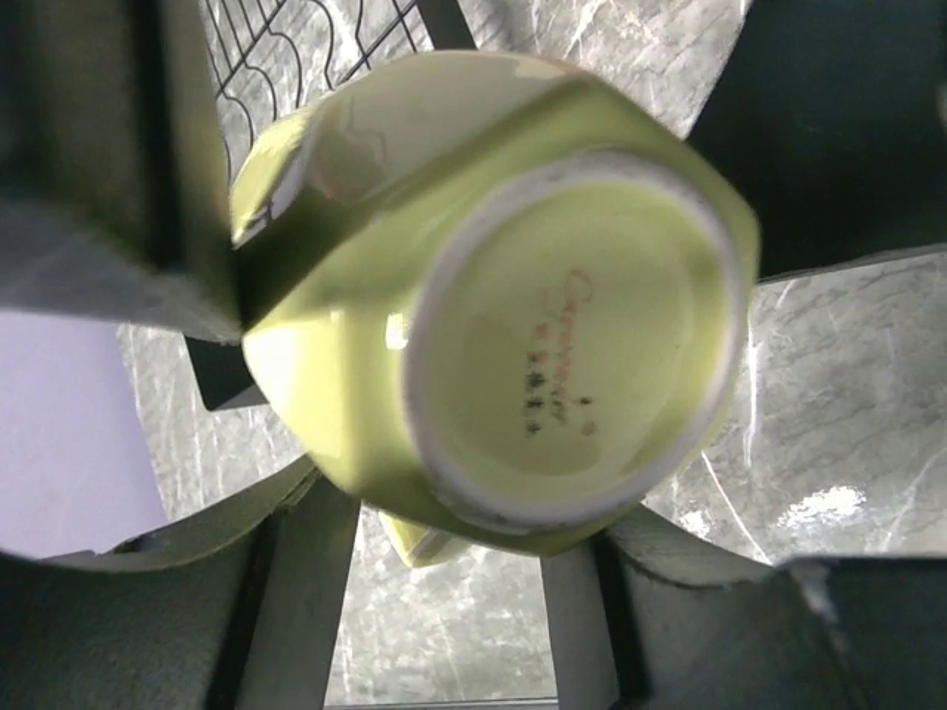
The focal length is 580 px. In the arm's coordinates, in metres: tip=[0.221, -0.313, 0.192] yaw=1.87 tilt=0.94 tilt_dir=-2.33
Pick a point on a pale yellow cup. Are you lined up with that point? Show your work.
Pale yellow cup: pixel (500, 348)
Where the gripper would land if lowered straight down: (656, 367)
Gap right in the picture: about 0.052 m, ignoring height (the point only appears left of the landing spot because of the viewpoint)
Gap up in the picture: about 0.027 m
Picture right, in the arm's axes = (cos(yaw), sin(yaw)) = (cos(1.87), sin(1.87)) = (-0.295, 0.956)
Picture up, in the arm's axes = (-sin(yaw), cos(yaw)) = (-0.956, -0.295)
Move = gap right * picture right + gap up * picture up = 0.052 * (-0.295, 0.956) + 0.027 * (-0.956, -0.295) = (-0.041, 0.042) m
New position = tip + move = (0.221, -0.313) + (-0.041, 0.042) = (0.180, -0.271) m
Length of the move = sqrt((-0.041)^2 + 0.042^2) = 0.059 m
Lined up (within 0.02 m)? 0.059 >= 0.02, so no
